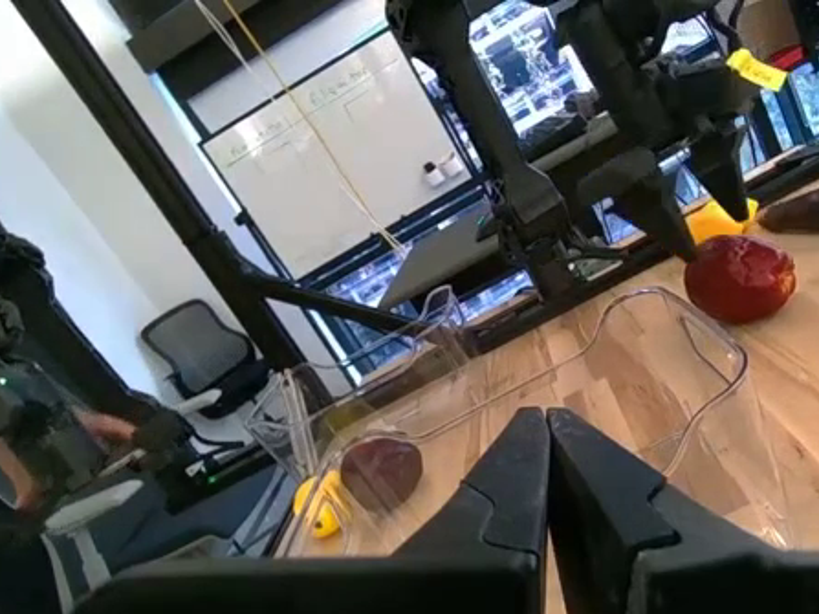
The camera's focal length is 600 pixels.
* **the dark red round fruit at <739, 274> distance from lens:** 48.6 cm
* **the dark red round fruit at <739, 274> width estimate:** 8.7 cm
* **the yellow label at <768, 76> depth:** 41.8 cm
